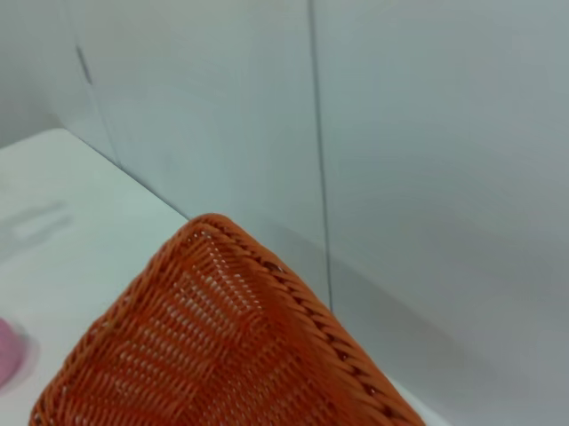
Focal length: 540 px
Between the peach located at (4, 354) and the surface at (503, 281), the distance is 16.1 inches.
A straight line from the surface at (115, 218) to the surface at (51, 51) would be 9.1 inches long.
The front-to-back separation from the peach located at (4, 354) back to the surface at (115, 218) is 6.6 inches.
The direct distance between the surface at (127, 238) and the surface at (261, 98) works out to 11.7 inches.
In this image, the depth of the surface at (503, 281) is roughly 11.3 inches.
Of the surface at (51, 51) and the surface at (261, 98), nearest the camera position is the surface at (261, 98).
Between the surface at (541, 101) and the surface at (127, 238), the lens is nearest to the surface at (541, 101).
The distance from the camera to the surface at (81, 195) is 26.7 inches.
